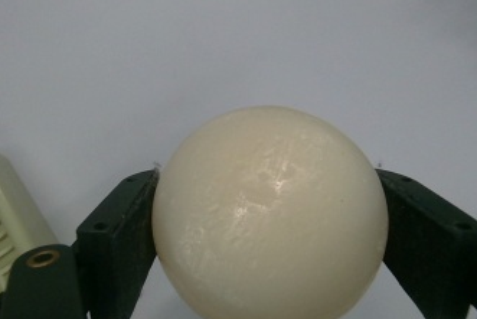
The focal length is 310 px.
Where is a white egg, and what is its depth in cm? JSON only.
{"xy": [270, 217], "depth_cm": 7.2}
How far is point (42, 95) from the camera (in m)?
0.232
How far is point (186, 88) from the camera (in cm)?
23.3
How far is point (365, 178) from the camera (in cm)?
8.0
